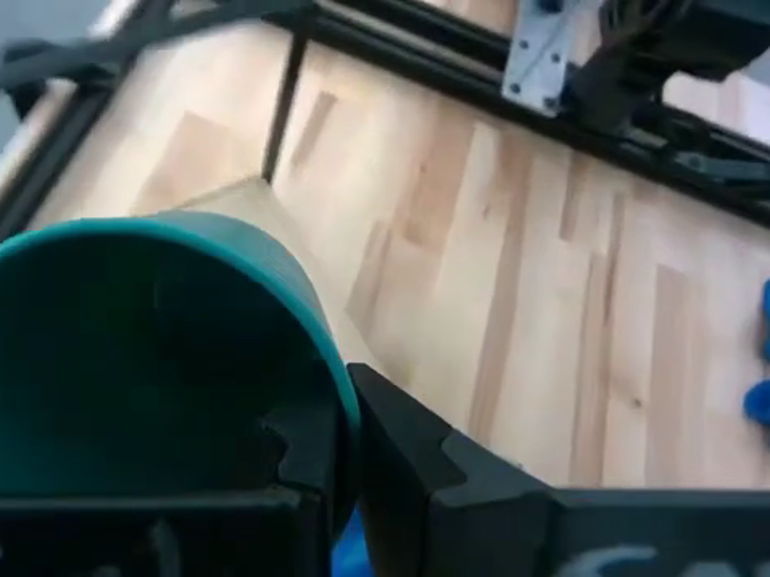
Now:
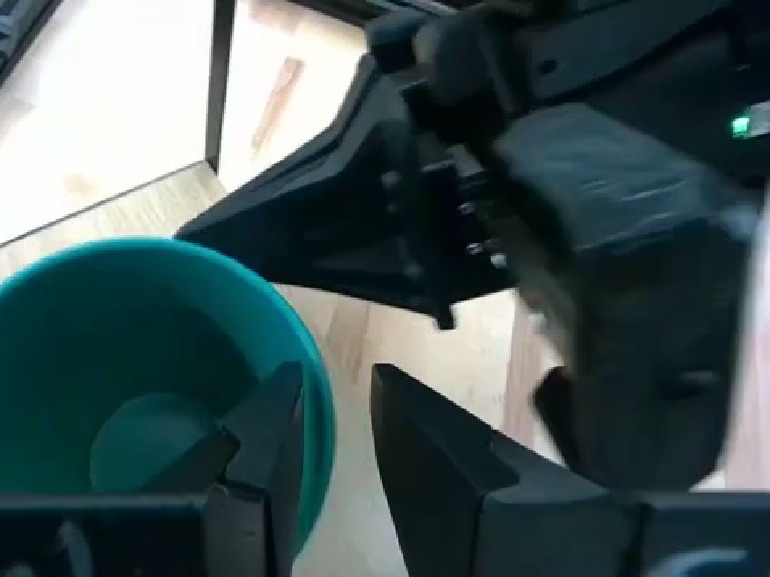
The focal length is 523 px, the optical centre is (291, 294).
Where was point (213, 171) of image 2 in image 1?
[267, 183]
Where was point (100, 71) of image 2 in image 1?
[179, 102]
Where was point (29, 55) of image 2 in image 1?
[126, 88]
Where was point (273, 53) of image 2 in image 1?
[313, 90]
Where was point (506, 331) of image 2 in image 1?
[486, 314]
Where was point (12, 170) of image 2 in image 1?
[115, 176]
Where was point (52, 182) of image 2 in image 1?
[144, 187]
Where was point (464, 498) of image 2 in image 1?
on the gripper
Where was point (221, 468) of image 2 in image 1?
on the gripper
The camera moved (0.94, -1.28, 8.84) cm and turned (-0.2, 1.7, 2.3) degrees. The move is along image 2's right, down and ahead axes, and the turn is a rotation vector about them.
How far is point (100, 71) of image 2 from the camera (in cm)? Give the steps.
Same point in image 1: (179, 102)
Lens distortion: small
Corrected for the turn = (179, 102) rotated by (0.2, -1.7, -2.3) degrees = (155, 104)
Disparity in x = 155 - 100 = 55 px
Pixels from centre = 155 - 291 = -136 px
Depth = (focal length * move right - pixels from centre * move ahead) / disparity = (523 * 0.94 - (-136) * 8.84) / 55 = (491.62 - (-1202.24)) / 55 = 1693.86 / 55 = 30.8 cm
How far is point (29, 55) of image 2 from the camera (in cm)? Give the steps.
Same point in image 1: (126, 88)
Lens distortion: small
Corrected for the turn = (126, 88) rotated by (0.2, -1.7, -2.3) degrees = (100, 91)
Disparity in x = 100 - 29 = 71 px
Pixels from centre = 100 - 291 = -191 px
Depth = (focal length * move right - pixels from centre * move ahead) / disparity = (523 * 0.94 - (-191) * 8.84) / 71 = (491.62 - (-1688.44)) / 71 = 2180.06 / 71 = 30.7 cm
